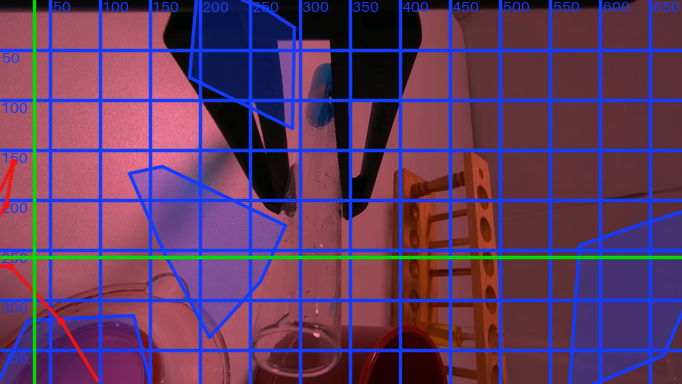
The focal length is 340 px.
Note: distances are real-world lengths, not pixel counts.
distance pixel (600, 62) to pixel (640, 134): 4.9 inches
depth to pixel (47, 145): 6.2 inches
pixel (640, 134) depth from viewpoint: 16.6 inches
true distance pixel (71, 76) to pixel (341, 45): 6.7 inches
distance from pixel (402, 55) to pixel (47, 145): 6.8 inches
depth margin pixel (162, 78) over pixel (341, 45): 5.3 inches
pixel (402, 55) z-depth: 2.9 inches
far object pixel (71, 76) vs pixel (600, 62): Pixel (600, 62)
